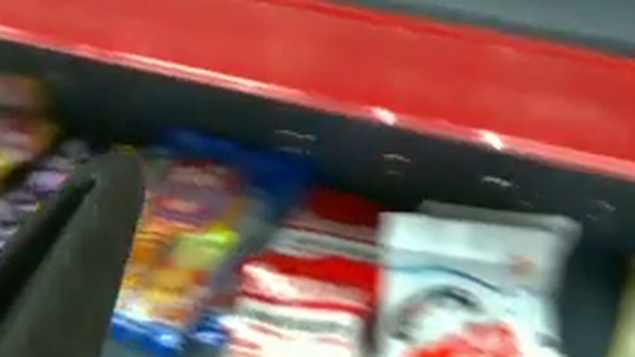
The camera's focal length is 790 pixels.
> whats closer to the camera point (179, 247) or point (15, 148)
Point (179, 247) is closer.
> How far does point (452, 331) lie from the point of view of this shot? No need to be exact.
25 inches.
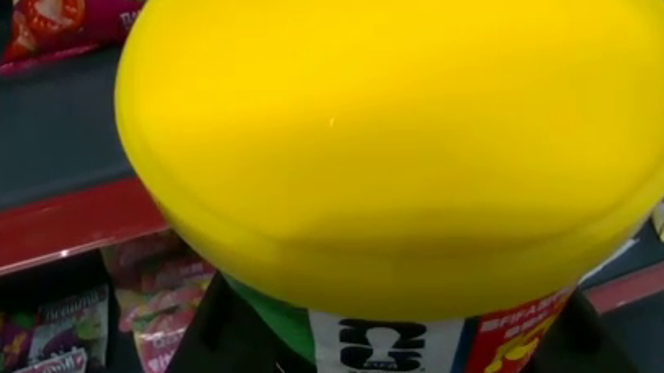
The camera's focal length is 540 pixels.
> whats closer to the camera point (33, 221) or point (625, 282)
Point (33, 221) is closer.
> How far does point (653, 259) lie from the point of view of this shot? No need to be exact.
29 inches.
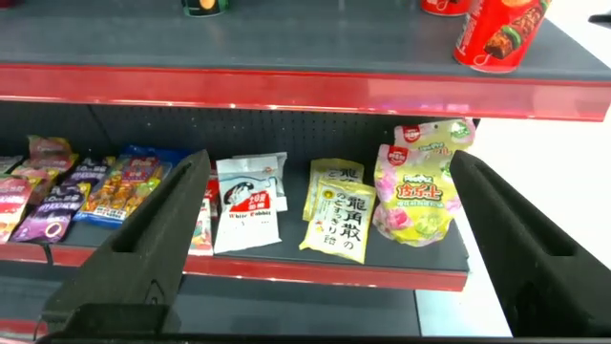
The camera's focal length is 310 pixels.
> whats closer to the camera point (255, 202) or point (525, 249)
Point (525, 249) is closer.
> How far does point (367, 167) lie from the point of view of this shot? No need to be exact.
31 inches.
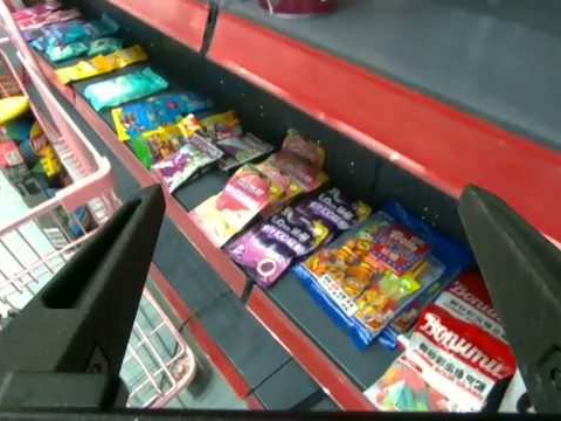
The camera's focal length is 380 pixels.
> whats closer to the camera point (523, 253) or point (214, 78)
Point (523, 253) is closer.
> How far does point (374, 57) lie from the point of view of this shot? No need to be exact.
10 inches.
